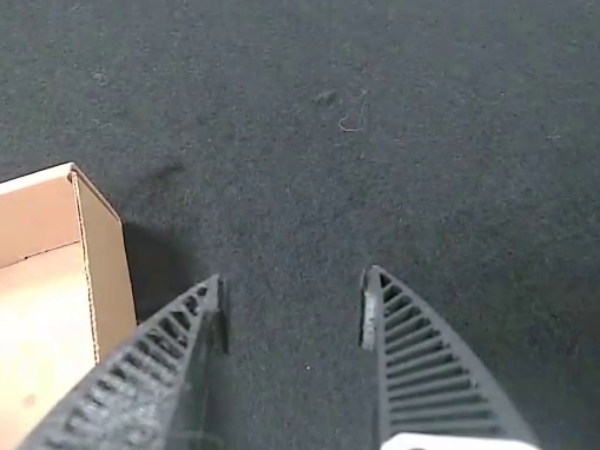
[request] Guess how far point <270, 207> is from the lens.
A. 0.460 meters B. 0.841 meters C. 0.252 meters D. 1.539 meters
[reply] C.
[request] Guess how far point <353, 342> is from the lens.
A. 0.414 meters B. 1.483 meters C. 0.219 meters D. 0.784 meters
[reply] C.
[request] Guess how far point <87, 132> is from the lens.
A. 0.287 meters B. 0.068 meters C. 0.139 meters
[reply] A.
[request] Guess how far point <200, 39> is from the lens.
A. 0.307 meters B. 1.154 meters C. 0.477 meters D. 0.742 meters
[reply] A.
